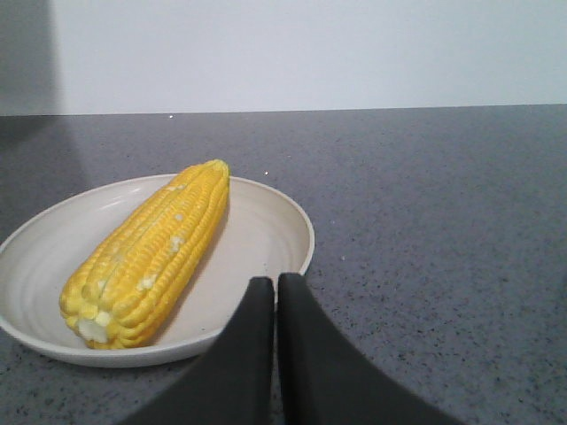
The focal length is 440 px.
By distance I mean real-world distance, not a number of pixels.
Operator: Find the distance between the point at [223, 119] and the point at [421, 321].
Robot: around 424 millimetres
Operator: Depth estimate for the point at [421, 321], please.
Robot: around 239 millimetres
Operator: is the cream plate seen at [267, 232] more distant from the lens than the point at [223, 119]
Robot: nope
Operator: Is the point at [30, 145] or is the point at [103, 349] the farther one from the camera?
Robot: the point at [30, 145]
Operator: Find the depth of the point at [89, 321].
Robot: around 209 millimetres
